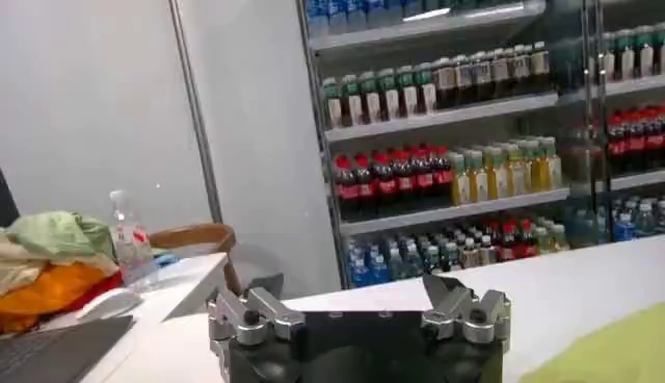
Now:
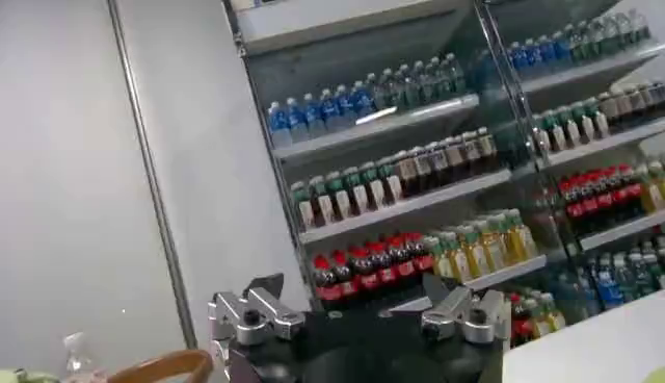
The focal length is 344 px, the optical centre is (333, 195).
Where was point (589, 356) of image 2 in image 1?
[576, 275]
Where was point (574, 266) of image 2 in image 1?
[595, 204]
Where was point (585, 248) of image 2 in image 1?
[614, 187]
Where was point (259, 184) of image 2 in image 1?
[291, 77]
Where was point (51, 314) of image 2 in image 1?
[96, 177]
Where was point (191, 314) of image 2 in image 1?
[218, 197]
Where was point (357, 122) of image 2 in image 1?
[403, 19]
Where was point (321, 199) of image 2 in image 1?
[351, 99]
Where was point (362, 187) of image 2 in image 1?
[395, 92]
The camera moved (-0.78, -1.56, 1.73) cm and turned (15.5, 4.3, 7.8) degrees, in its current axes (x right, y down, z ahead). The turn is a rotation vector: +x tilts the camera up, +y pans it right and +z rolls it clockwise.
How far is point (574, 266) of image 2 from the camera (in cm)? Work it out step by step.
In image 1: (595, 204)
Lens distortion: small
Without the rotation = (595, 204) rotated by (-15.5, -4.3, -7.8) degrees = (568, 263)
Disparity in x = 568 - 574 = -6 px, too small to triangulate
Depth by eye ≈ 123.8 cm
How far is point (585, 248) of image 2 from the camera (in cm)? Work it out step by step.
In image 1: (614, 187)
Lens distortion: small
Without the rotation = (614, 187) rotated by (-15.5, -4.3, -7.8) degrees = (580, 244)
Disparity in x = 580 - 585 = -5 px, too small to triangulate
Depth by eye ≈ 132.5 cm
